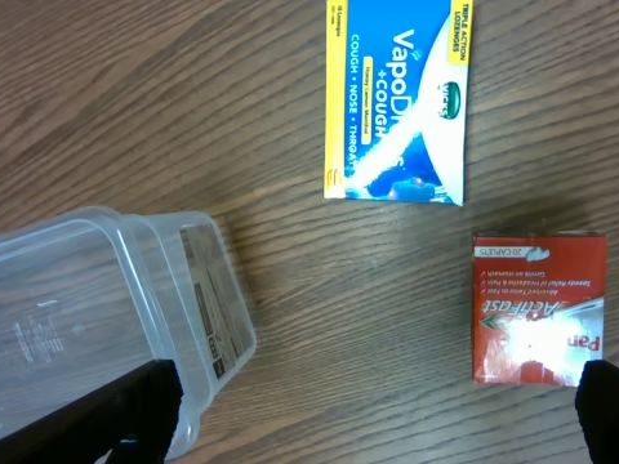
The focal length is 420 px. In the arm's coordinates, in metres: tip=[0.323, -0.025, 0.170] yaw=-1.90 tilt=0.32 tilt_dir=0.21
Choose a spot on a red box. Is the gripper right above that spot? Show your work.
Red box: at (538, 272)
Where the gripper would land: (421, 242)
Error right in the image ≈ 0.066 m
Error up in the image ≈ -0.009 m
Image right, in the arm's axes = (cos(yaw), sin(yaw)) = (cos(-1.90), sin(-1.90)) = (-0.323, -0.946)
Image up, in the arm's axes = (-sin(yaw), cos(yaw)) = (0.946, -0.323)
Move = error right × image right + error up × image up = 0.066 × (-0.323, -0.946) + (-0.009) × (0.946, -0.323) = (-0.030, -0.060) m
Goal = tip + move = (0.323, -0.025) + (-0.030, -0.060) = (0.293, -0.085) m
Distance to move = √((-0.030)² + (-0.060)²) = 0.067 m
Lined up (within 0.02 m)? 0.067 ≥ 0.02, so no
